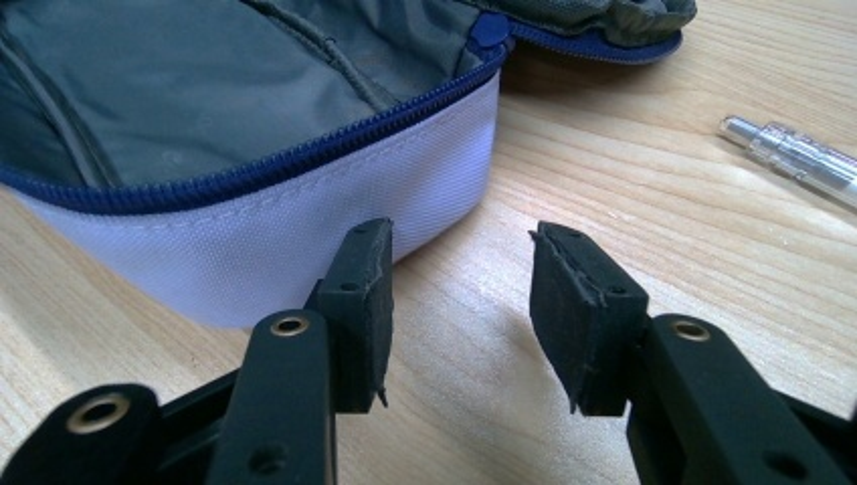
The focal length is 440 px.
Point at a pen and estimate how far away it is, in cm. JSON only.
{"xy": [799, 156], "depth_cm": 13.2}
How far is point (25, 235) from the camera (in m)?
0.136
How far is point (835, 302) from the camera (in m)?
0.116
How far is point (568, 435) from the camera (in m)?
0.101
